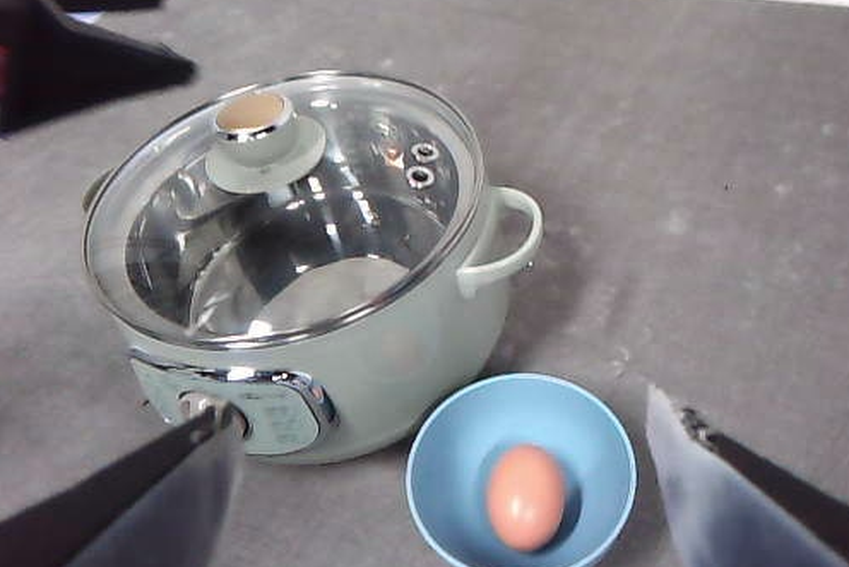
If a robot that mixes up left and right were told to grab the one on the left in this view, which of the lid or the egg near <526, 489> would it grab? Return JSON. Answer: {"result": "the egg"}
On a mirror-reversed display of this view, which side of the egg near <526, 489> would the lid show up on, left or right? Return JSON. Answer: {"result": "right"}
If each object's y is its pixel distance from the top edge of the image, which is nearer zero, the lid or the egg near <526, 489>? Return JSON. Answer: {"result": "the lid"}
